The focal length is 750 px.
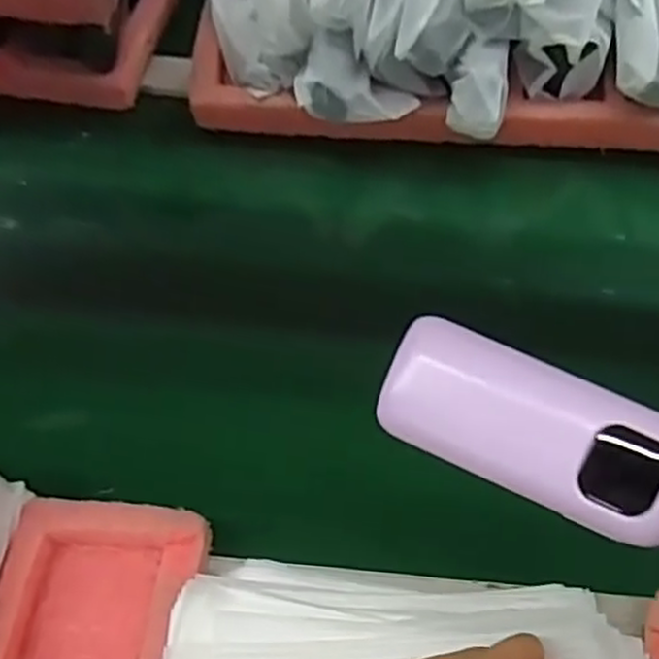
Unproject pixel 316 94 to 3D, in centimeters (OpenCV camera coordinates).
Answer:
(-0.1, -16.7, 63.1)

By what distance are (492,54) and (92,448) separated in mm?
419

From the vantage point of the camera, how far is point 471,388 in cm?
22.4

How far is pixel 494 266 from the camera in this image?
776mm

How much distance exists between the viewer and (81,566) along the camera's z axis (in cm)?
44.8

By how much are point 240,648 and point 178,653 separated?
0.105 feet

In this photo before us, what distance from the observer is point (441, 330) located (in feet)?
0.764

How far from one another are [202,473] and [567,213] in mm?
420

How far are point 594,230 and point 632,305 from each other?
83mm

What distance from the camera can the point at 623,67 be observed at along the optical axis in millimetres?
616

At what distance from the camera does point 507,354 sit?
0.223m

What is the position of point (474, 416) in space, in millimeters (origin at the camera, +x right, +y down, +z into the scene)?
(44, 27, 223)

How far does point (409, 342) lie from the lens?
23.4 centimetres

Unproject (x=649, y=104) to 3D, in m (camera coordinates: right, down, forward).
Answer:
(0.263, -0.177, 0.625)

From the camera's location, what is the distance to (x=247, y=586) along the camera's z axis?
1.359 feet

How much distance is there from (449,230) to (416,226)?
32mm

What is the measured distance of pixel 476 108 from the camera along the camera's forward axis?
1.991 feet
